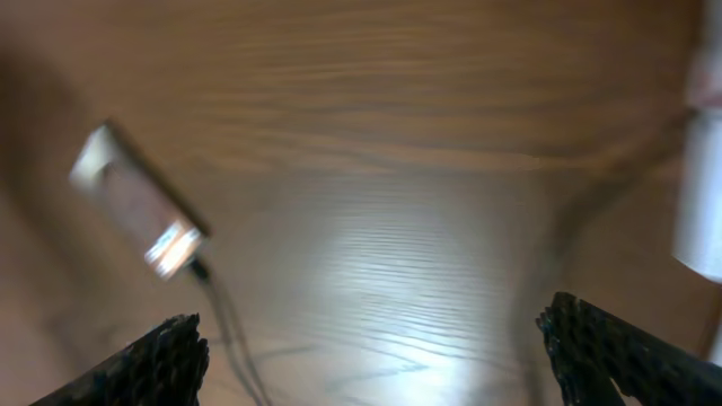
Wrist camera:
Q: Side offset from my fingertips to the phone @ (114, 176)?
(A) right 10.0 in (B) left 10.0 in
A: B
Q: From the tips of the fingers, how far forward along the approach axis is the phone @ (114, 176)?
(A) 64.7 in (B) 19.8 in (C) 11.0 in (D) 35.8 in
A: C
